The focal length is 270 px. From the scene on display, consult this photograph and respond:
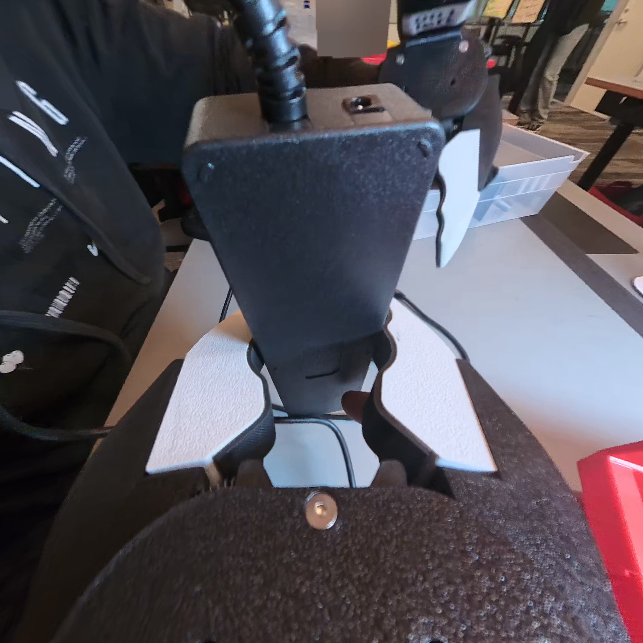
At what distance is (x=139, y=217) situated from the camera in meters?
0.325

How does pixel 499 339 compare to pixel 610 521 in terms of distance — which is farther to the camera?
pixel 499 339

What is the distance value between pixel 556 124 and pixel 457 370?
5234 millimetres

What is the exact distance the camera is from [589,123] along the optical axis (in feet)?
11.757

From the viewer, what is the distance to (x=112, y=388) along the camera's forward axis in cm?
26.6

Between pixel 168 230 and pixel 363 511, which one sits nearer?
pixel 363 511

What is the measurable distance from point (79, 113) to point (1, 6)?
74mm

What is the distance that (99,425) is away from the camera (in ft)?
0.831

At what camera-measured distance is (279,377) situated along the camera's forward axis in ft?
0.365

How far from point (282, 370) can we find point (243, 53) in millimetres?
404

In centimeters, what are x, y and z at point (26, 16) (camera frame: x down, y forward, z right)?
(-27.0, 23.8, -26.0)

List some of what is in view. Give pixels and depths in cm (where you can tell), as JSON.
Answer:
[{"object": "black usb hub", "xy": [306, 243], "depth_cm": 6.2}, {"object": "clear plastic tray", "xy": [515, 195]}]

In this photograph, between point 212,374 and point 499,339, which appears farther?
point 499,339

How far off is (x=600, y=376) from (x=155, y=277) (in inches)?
19.69

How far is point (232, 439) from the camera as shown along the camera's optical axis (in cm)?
6.6

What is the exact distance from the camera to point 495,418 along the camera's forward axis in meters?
0.071

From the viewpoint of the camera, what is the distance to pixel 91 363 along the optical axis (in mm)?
252

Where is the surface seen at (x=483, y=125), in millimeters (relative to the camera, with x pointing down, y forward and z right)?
(-134, 184, 111)
